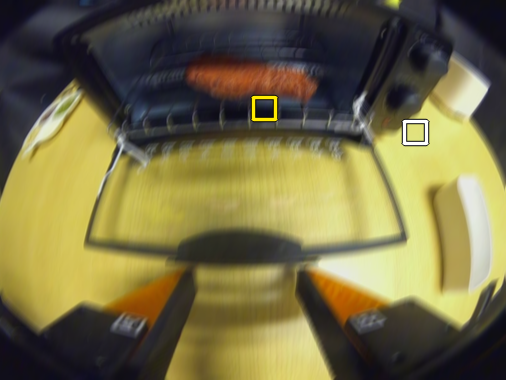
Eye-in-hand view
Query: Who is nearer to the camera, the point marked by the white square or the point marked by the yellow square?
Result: The point marked by the yellow square
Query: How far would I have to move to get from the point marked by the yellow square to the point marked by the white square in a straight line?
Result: About 25.0 cm
